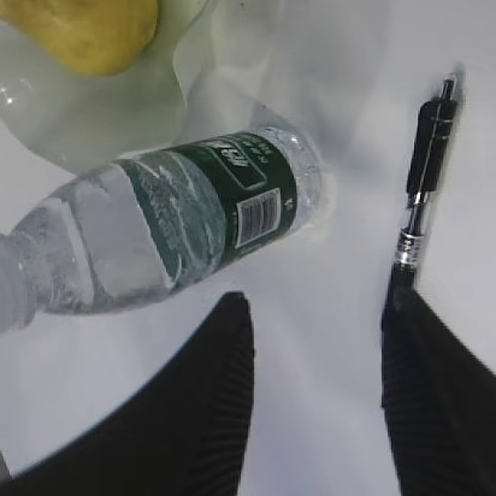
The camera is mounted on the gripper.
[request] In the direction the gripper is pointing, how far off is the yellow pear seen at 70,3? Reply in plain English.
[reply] Depth-wise, along the approach, the yellow pear seen at 70,3 lies in front of the fingers by 21.8 centimetres.
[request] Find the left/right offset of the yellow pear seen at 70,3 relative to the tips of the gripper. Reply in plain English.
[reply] The side-to-side move that centers the gripper on the yellow pear seen at 70,3 is 12.0 centimetres to the left.
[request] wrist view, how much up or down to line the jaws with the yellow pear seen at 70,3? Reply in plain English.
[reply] According to the wrist camera, the yellow pear seen at 70,3 sits relative to the claw's center line at 3.2 centimetres up.
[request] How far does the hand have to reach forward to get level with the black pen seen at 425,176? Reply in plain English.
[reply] The forward distance from the fingertips along the gripper's pointing direction to the black pen seen at 425,176 is 14.8 centimetres.
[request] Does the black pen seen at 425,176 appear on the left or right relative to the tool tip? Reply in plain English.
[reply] To line up with the black pen seen at 425,176, the gripper must shift right.
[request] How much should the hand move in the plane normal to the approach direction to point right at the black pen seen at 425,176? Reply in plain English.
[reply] The alignment correction needed for the black pen seen at 425,176 in gripper coordinates is 5.4 centimetres to the right and 3.6 centimetres down.
